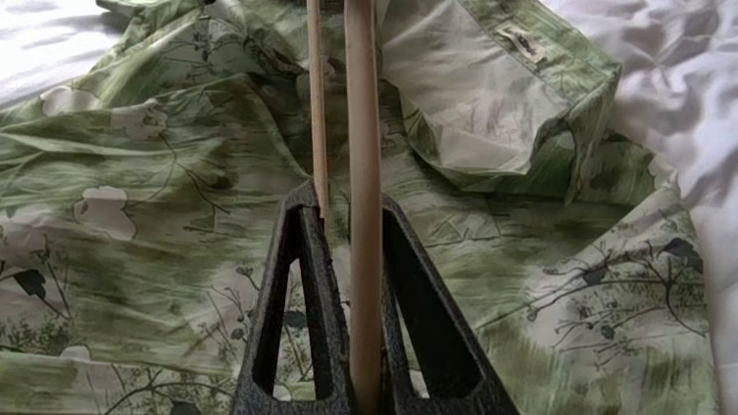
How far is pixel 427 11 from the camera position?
1.926 feet

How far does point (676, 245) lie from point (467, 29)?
0.260 m

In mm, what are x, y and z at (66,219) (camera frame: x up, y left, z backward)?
(-8, 199, -395)

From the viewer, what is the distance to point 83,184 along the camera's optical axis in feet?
1.371

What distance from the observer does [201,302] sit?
40.3cm

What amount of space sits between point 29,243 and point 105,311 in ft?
0.218

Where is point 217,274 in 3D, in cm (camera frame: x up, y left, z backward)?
(-4.5, 10.3, -41.7)

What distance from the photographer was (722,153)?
1.648 feet

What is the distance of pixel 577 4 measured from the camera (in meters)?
0.603

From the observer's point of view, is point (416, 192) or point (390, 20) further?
point (390, 20)

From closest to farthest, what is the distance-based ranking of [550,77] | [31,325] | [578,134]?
[31,325] < [578,134] < [550,77]

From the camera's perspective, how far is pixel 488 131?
0.505m

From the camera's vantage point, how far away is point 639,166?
1.553 feet

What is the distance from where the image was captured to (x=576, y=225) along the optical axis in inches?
17.90

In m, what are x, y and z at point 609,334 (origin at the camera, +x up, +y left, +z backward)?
(-0.076, -0.141, -0.394)

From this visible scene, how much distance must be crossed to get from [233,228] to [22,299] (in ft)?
0.481

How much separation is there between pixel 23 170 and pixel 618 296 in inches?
15.88

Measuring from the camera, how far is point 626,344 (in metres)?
0.393

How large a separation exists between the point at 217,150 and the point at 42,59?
206 millimetres

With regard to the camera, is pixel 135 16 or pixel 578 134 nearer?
pixel 578 134

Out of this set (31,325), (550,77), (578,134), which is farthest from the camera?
(550,77)

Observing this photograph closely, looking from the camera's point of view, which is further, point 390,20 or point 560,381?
point 390,20

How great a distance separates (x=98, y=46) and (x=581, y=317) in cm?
45.1
